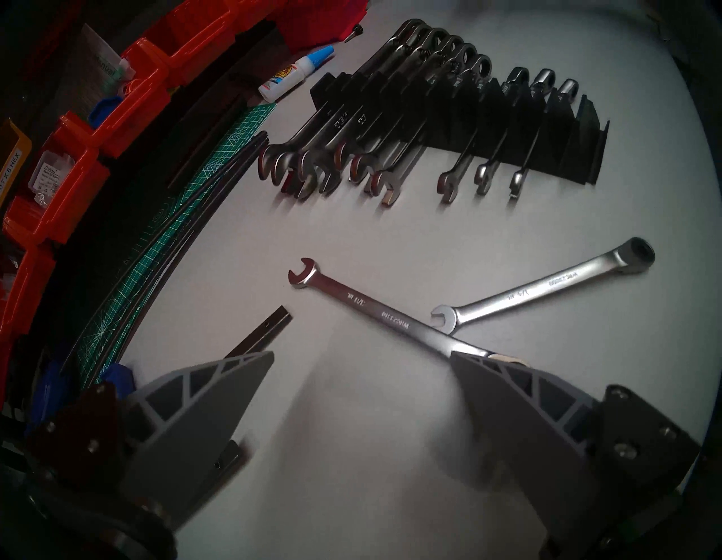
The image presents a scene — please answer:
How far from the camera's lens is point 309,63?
0.308 meters

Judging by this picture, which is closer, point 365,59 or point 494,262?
point 494,262

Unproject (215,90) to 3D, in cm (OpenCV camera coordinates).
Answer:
(-26.2, -34.5, 43.6)

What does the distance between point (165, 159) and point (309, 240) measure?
0.343m

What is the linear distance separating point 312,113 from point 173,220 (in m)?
0.181

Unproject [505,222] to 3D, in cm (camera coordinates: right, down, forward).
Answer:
(8.5, -3.4, 15.5)

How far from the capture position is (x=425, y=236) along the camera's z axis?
169mm

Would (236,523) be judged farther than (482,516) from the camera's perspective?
Yes

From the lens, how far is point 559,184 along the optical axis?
0.152m

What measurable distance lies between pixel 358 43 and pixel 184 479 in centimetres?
44.7

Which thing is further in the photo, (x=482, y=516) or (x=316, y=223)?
(x=316, y=223)

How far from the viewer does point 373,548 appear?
110mm

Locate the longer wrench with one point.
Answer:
[390,317]

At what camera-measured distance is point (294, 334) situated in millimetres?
173

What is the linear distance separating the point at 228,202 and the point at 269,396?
19.3cm

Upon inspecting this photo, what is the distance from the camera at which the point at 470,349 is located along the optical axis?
0.422 feet

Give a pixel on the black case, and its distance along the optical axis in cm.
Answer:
(583,145), 13.3 cm

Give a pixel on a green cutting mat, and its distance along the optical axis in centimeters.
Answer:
[168,236], 27.4 centimeters

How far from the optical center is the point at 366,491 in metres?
0.123

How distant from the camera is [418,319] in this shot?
0.150 meters

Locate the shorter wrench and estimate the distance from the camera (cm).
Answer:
(547, 284), 12.9 cm
